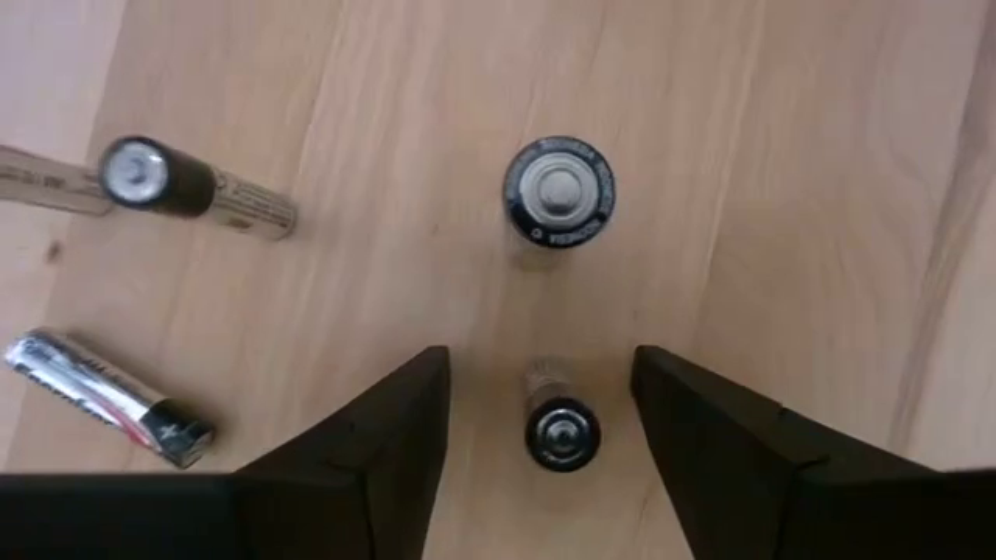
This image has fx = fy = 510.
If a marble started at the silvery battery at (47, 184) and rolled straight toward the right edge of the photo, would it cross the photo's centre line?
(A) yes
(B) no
A
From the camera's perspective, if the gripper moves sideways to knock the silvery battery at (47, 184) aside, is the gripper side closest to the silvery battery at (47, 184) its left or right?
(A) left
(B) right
A
